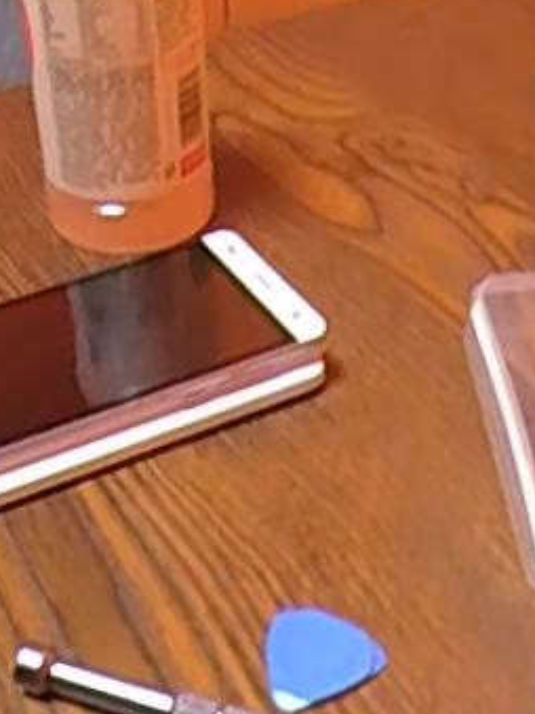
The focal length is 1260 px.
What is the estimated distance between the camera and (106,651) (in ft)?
1.041

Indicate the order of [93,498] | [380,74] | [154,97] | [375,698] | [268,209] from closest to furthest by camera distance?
[375,698] → [93,498] → [154,97] → [268,209] → [380,74]

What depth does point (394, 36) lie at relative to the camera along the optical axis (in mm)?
631

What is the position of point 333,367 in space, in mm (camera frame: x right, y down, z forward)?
(21, 3, 410)

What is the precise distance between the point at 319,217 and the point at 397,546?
17.2 centimetres

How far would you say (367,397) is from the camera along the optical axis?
0.401 metres

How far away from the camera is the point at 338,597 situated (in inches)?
13.16

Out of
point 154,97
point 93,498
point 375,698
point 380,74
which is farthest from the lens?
point 380,74

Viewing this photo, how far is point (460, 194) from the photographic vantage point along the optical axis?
501 millimetres

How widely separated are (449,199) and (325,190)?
1.92 inches

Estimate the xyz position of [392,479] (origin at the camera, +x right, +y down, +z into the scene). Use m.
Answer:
(0.036, 0.036, 0.369)

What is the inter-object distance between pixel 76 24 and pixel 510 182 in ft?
0.623

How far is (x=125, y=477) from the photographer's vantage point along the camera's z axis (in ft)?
1.226

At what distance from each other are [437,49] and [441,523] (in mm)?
330

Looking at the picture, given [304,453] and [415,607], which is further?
[304,453]

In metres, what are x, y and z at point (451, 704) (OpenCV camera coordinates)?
(0.044, 0.084, 0.307)

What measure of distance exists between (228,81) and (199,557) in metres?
0.302

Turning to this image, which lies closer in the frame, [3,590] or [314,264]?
[3,590]

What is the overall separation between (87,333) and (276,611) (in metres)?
0.188

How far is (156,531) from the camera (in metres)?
0.353

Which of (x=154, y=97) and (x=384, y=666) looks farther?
(x=154, y=97)

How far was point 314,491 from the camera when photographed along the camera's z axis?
0.366m

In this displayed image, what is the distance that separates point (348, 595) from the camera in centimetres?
33.5
